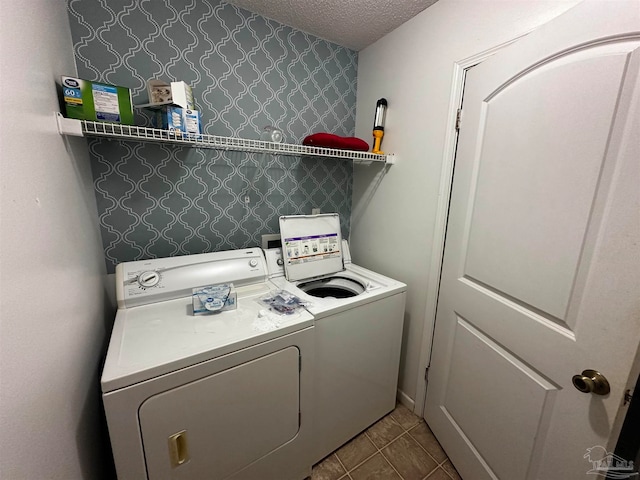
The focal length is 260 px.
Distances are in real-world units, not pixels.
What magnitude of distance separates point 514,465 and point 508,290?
73 cm

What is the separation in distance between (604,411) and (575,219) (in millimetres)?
598

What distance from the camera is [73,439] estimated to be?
831mm

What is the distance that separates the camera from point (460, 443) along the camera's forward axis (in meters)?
1.40

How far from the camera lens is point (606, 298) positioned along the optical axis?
2.60 ft

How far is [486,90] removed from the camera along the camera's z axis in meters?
1.20

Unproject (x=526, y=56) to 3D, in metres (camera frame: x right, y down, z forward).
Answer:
(0.80, -0.71, 1.01)

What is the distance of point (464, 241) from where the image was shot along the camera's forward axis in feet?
4.42

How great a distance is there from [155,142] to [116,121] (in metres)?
0.34

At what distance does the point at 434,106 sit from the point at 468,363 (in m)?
1.41

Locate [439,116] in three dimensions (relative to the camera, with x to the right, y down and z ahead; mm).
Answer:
(670, -693, 1473)

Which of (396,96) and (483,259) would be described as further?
(396,96)

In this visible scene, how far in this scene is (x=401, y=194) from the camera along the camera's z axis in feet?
5.77

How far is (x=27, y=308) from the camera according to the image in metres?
0.61

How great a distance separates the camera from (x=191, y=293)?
1.38 metres

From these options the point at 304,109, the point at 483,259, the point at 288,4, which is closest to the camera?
the point at 483,259

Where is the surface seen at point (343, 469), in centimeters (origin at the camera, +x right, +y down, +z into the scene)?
(13, 129, 148)

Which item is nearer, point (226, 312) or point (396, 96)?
point (226, 312)

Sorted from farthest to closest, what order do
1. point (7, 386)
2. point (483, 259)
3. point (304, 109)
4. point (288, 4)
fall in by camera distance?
point (304, 109) → point (288, 4) → point (483, 259) → point (7, 386)

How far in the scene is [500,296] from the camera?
1.16 metres

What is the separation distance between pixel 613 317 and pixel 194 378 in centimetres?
136

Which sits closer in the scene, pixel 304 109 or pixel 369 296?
pixel 369 296

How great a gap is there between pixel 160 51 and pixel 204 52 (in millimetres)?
223
